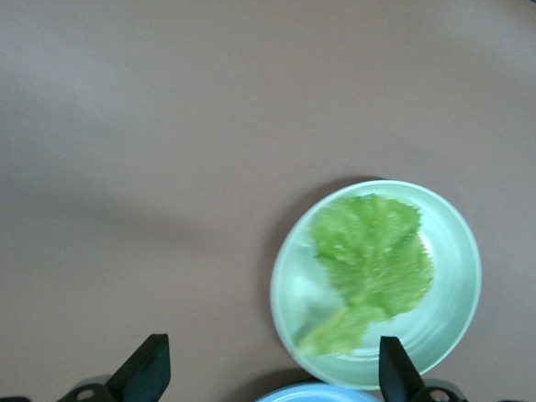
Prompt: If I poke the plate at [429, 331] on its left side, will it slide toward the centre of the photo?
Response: no

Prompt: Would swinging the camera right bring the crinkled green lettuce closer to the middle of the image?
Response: yes

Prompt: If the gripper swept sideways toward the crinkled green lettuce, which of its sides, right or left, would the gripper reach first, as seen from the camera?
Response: left

